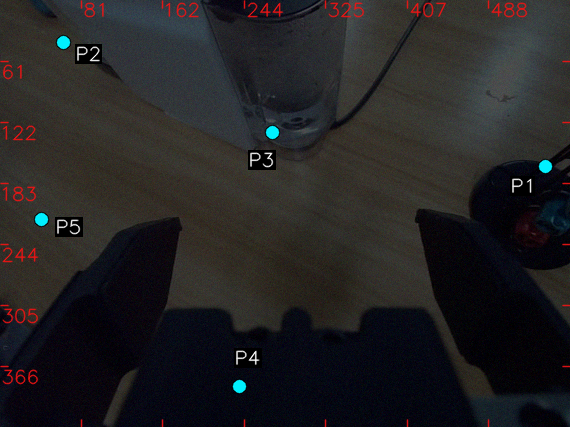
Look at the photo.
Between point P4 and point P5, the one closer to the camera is point P4.
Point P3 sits 30.2 cm from the camera.
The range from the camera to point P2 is 44.7 cm.
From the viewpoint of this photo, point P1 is 26.5 cm away.
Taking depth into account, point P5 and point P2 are 26.4 cm apart.
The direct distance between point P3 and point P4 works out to 27.8 cm.
